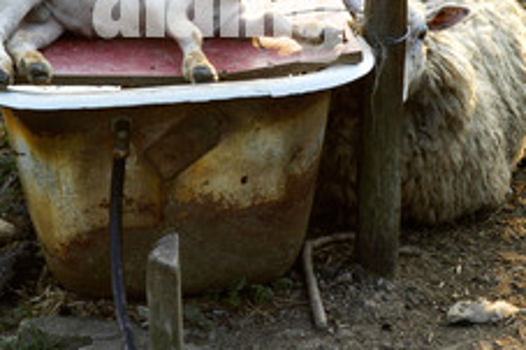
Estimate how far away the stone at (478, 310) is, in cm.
435.2
